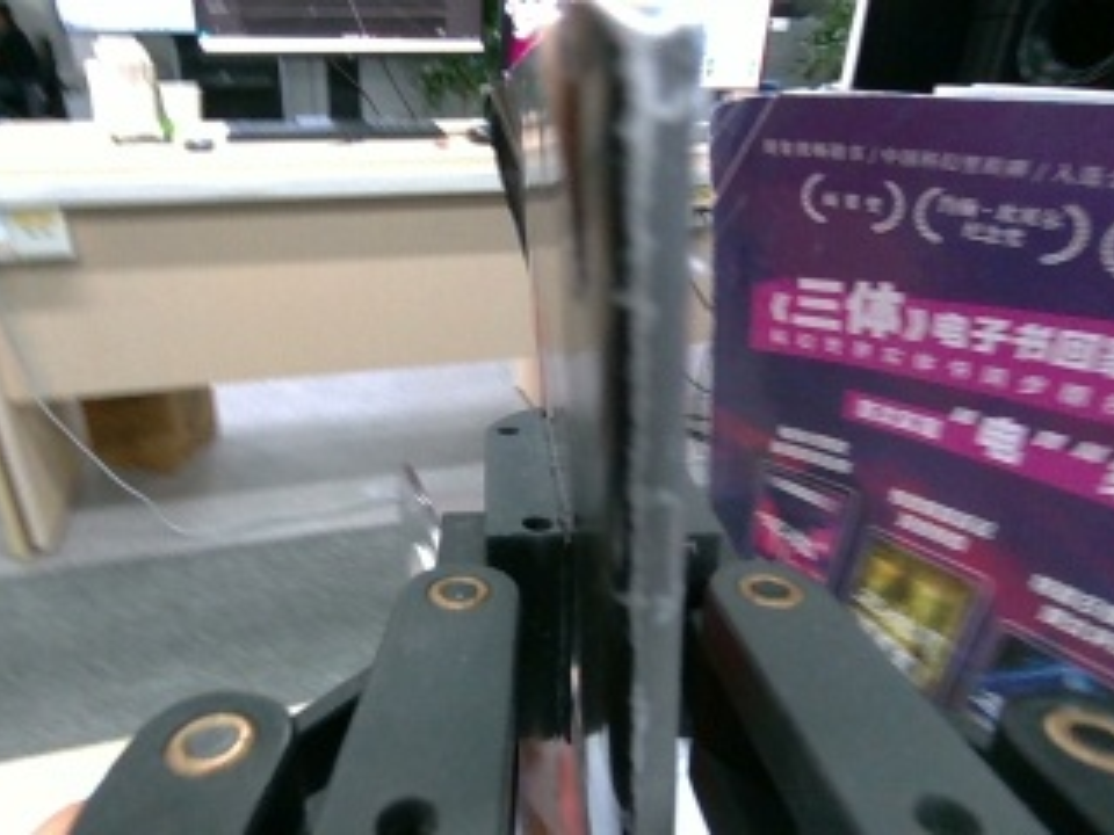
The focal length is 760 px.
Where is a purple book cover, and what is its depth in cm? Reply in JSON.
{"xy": [983, 252], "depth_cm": 18.6}
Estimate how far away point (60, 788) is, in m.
0.312
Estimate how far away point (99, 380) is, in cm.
138.2
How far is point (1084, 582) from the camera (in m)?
0.180
